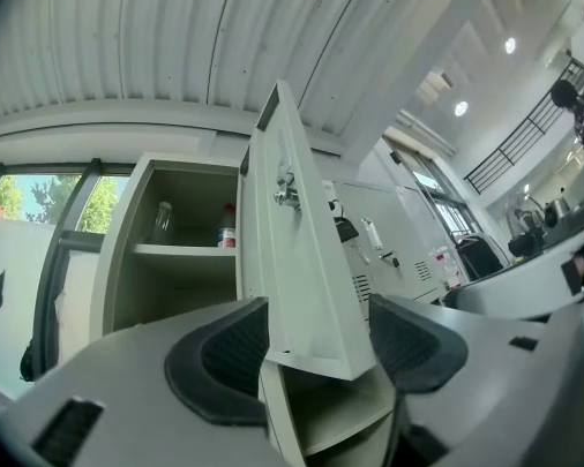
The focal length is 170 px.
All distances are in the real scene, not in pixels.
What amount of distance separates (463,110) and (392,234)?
21.164 feet

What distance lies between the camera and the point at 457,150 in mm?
3971

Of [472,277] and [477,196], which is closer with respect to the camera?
[472,277]

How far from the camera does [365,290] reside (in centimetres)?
38.1

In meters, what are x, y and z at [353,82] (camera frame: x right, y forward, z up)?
(0.457, 1.041, 1.211)

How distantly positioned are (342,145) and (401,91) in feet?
2.271

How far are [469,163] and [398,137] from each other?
10.152 feet

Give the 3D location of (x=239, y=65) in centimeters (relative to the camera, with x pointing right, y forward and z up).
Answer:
(-41.0, 88.7, 113.7)

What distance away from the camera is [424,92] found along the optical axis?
9.088ft

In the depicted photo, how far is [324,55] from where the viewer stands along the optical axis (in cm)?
86.3

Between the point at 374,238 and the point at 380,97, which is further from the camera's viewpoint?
the point at 380,97

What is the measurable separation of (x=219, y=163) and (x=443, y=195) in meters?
4.270

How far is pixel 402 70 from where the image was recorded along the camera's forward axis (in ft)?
2.491

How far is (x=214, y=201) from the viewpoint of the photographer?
53.6 cm

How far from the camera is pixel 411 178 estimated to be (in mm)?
1953

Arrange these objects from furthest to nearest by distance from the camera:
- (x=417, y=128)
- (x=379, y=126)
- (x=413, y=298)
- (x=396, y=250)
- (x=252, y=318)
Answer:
1. (x=417, y=128)
2. (x=379, y=126)
3. (x=396, y=250)
4. (x=413, y=298)
5. (x=252, y=318)

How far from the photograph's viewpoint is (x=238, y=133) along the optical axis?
1.201m

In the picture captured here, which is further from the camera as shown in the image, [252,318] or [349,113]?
[349,113]

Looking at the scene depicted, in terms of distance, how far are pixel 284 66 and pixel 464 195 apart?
18.971 ft

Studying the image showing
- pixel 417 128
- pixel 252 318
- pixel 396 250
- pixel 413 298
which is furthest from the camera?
pixel 417 128

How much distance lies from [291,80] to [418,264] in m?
1.435

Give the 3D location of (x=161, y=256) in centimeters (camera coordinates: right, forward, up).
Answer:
(-28.2, 34.1, -5.3)

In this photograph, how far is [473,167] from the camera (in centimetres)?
360.5
